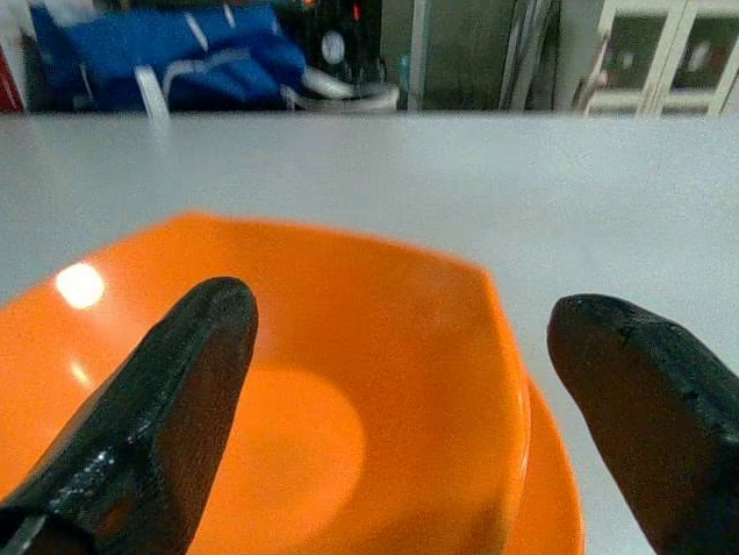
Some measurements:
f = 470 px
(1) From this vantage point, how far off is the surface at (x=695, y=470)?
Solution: 2.5 inches
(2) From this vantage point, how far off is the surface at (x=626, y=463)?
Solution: 3.1 inches
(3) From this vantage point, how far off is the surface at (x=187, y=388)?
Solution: 2.6 inches
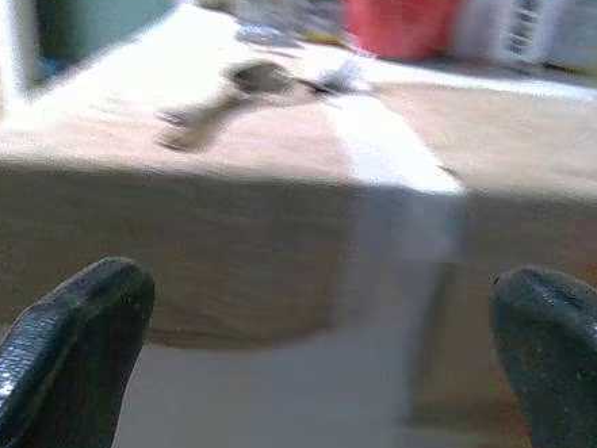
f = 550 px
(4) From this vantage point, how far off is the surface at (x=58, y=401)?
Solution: 2.5 inches
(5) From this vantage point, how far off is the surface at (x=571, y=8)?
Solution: 20.6 inches
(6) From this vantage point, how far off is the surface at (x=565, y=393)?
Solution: 3.1 inches
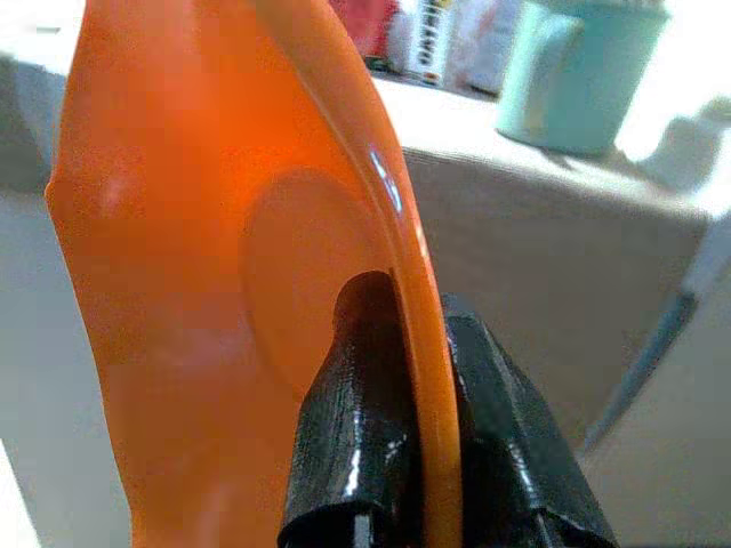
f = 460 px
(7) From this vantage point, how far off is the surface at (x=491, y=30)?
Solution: 18.3 inches
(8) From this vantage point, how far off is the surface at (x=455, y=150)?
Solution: 8.6 inches
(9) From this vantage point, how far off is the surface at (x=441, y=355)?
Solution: 2.3 inches
